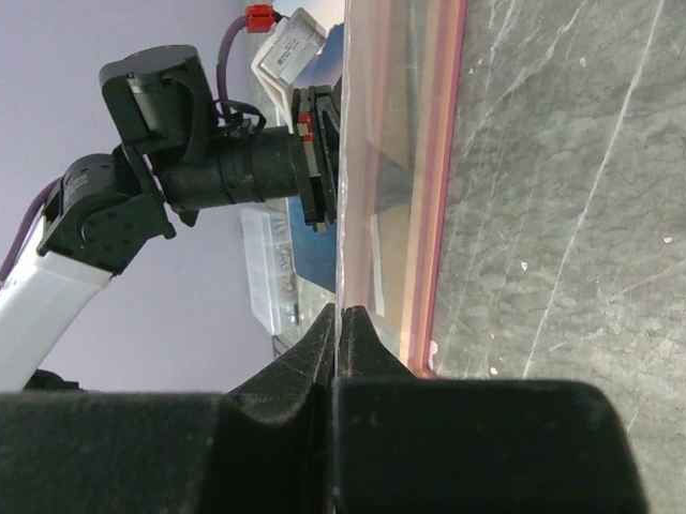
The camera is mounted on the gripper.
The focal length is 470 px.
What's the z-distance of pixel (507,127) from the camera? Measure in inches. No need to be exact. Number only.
12
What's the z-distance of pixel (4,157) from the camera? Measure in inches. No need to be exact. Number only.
28
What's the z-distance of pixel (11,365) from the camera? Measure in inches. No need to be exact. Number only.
15
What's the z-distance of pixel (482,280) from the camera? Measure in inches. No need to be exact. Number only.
14
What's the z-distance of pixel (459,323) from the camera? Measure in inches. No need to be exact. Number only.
15
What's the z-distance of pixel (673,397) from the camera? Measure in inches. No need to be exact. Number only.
9
